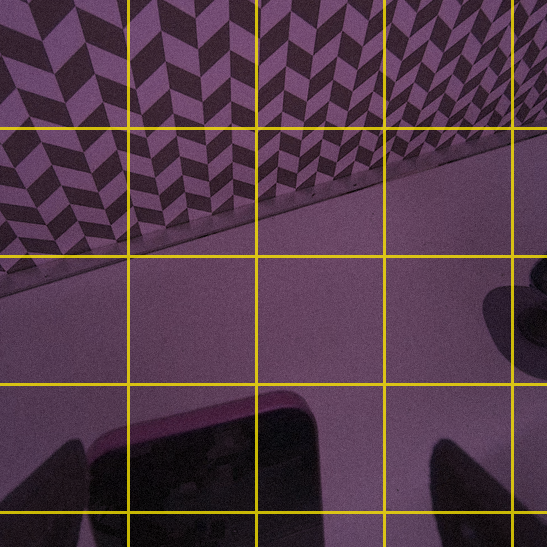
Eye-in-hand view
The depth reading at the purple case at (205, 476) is 11.8 cm.
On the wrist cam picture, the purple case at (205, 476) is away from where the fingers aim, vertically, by 2.6 cm down.
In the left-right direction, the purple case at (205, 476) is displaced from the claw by 1.4 cm left.
